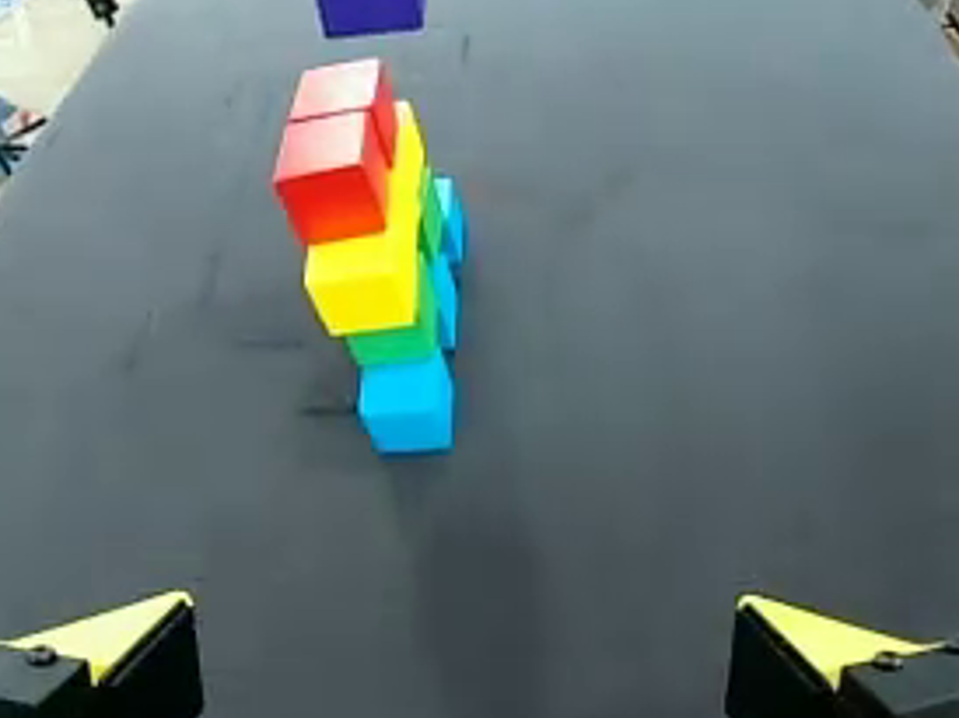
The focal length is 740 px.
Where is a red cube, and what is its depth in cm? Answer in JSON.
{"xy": [330, 180], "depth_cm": 22.1}
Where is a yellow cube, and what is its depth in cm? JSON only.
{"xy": [362, 278], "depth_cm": 23.2}
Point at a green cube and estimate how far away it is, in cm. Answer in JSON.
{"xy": [407, 341], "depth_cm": 26.4}
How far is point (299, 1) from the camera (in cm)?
54.7
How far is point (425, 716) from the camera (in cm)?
22.9
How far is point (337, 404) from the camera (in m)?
0.31
